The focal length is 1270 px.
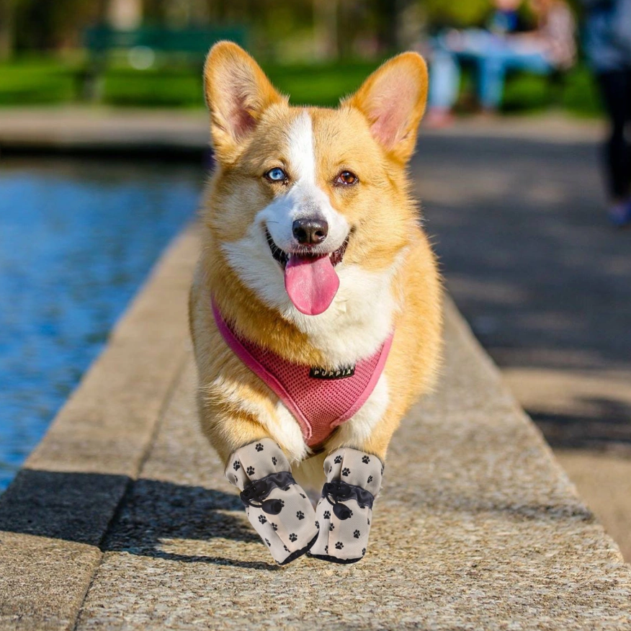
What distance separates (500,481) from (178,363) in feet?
6.64

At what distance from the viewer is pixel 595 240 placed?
1078cm

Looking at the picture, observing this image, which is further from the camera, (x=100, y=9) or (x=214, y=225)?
(x=100, y=9)

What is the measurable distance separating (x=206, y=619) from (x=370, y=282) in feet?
3.51

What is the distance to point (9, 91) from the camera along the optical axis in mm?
28689

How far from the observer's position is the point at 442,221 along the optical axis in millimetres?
11607

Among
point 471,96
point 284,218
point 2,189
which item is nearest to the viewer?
point 284,218

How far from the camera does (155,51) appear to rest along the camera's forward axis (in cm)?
2663

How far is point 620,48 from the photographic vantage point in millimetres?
10746

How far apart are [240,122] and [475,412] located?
1.89 metres

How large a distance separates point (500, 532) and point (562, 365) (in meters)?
3.18

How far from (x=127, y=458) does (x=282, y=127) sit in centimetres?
144

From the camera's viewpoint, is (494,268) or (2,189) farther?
(2,189)

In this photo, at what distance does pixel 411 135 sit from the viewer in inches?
151

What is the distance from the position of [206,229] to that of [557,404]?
301cm

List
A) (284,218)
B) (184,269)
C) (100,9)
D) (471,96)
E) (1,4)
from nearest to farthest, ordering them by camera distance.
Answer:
1. (284,218)
2. (184,269)
3. (471,96)
4. (100,9)
5. (1,4)

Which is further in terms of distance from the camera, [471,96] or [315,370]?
[471,96]

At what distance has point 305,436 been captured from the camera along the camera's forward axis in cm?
360

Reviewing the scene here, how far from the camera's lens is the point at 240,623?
307 centimetres

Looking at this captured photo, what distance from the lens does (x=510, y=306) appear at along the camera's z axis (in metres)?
8.39

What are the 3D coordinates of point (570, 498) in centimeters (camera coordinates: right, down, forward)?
(83, 60, 414)

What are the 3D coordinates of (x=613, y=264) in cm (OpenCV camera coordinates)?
(228, -39, 971)

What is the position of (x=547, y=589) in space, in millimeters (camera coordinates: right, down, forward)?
(614, 727, 3371)
